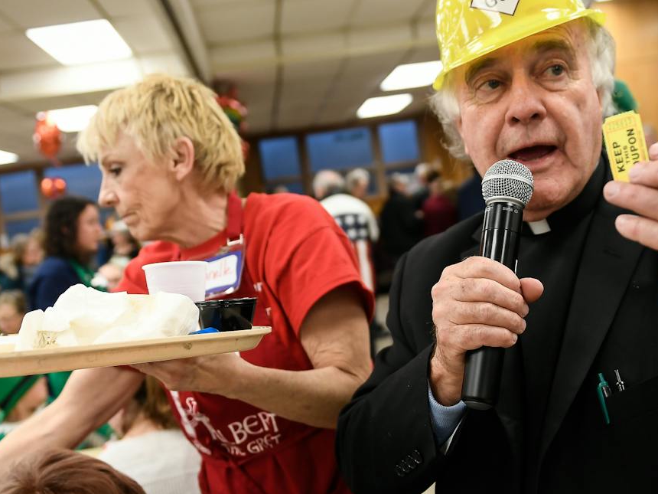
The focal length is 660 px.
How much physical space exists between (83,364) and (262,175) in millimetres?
14667

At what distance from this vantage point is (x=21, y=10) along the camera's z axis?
5.93m

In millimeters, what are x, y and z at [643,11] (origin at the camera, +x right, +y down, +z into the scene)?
(3908, -2909, 8497)

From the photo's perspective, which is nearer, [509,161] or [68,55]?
[509,161]

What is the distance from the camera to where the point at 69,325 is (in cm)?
82

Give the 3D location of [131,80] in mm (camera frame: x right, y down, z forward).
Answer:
(-2328, -1947, 7899)

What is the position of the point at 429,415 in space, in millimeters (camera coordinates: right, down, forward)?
(149, 251, 968)

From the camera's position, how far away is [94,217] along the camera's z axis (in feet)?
12.4

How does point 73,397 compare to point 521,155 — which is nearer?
point 521,155

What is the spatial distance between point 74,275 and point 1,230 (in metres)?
12.1

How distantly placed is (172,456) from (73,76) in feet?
22.8

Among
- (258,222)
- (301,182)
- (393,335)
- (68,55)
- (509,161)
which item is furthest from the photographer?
(301,182)

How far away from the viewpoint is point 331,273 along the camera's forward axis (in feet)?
4.22

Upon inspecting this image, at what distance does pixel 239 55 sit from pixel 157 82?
299 inches

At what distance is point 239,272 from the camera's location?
1320 mm

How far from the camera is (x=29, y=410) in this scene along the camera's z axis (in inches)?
135

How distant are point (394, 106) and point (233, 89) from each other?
4.53 meters

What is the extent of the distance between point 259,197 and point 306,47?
25.2 feet

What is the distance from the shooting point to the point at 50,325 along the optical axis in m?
0.81

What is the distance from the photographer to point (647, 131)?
6597 millimetres

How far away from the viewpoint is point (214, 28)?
7.88m

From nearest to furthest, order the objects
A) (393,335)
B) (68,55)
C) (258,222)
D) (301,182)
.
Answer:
(393,335) → (258,222) → (68,55) → (301,182)

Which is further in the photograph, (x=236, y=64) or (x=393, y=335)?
(x=236, y=64)
